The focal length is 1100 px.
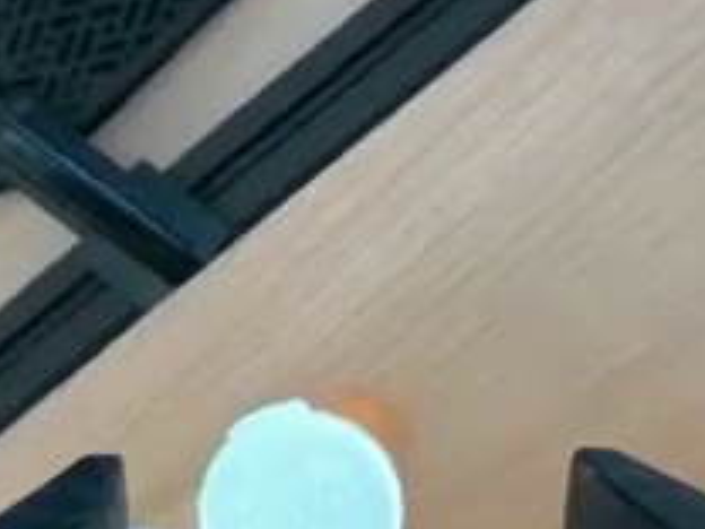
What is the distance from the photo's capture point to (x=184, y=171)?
0.766ft

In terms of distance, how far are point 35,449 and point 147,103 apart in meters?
0.084

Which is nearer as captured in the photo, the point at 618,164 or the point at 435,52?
the point at 618,164

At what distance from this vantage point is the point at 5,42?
1.788 ft

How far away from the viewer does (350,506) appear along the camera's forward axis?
5.54 inches

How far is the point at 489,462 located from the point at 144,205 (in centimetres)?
8.6

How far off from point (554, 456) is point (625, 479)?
10.4 cm

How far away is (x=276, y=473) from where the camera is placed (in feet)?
0.466

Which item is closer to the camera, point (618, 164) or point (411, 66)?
point (618, 164)

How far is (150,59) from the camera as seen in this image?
0.246 m

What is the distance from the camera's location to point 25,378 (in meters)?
0.235

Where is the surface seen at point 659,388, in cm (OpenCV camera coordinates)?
(5.3, 2.2, 19.8)

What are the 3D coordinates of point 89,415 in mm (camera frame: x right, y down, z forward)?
(-51, 29, 207)

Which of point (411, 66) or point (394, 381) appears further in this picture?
point (411, 66)

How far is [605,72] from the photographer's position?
20.0 cm

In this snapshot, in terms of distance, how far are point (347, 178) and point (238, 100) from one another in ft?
0.176

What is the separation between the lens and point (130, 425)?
0.675ft

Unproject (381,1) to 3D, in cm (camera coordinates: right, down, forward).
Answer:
(0.5, -5.4, 22.9)

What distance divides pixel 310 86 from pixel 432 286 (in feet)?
0.180

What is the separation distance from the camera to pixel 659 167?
19.9 centimetres

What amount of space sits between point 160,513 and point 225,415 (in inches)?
0.91
